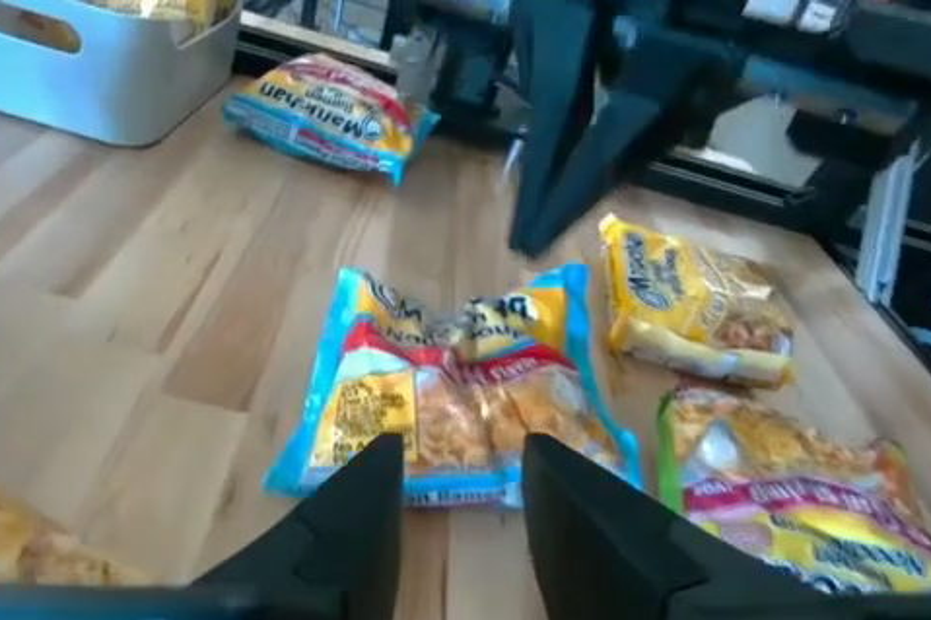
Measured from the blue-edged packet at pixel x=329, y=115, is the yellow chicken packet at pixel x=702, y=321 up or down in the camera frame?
Down.
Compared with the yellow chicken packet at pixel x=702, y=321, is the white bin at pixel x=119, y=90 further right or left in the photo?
Left.
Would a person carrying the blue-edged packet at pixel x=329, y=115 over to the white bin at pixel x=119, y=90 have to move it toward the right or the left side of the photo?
Left.
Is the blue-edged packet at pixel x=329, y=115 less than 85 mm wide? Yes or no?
No.
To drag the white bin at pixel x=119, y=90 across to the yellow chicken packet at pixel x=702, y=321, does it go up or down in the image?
Down.
